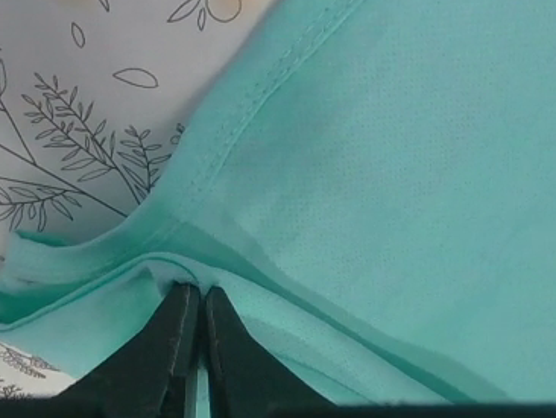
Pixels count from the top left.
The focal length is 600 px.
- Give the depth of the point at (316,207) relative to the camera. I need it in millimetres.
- 180 mm
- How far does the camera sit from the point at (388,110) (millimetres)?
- 171 mm
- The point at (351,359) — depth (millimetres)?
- 210 mm
